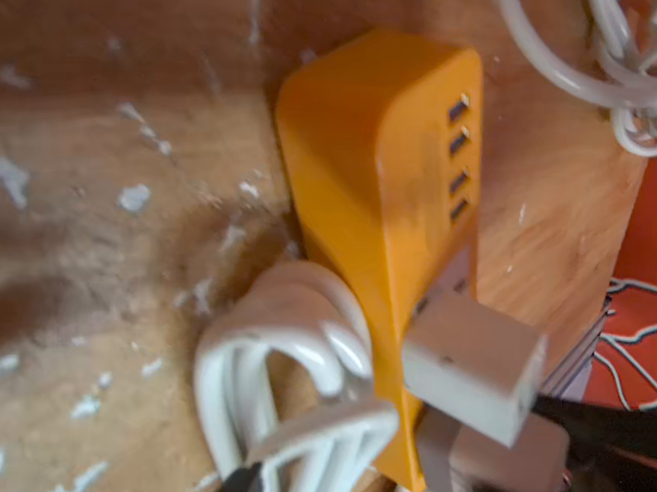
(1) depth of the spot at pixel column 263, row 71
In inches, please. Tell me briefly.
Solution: It's about 4.8 inches away.
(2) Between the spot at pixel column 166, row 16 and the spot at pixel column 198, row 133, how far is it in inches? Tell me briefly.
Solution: Best guess: 0.9 inches.
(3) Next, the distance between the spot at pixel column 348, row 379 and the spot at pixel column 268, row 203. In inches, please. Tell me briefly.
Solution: It comes to 1.9 inches.
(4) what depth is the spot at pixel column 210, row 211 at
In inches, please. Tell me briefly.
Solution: About 5.0 inches.
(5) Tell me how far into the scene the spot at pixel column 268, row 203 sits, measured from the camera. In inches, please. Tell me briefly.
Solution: The depth is 5.5 inches.
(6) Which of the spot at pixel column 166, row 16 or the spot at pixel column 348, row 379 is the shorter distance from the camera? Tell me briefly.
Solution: I'd say the spot at pixel column 166, row 16.
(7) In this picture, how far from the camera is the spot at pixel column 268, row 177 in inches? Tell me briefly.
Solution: Close to 5.3 inches.
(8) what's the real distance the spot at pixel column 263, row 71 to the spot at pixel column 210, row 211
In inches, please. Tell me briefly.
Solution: Around 1.3 inches.
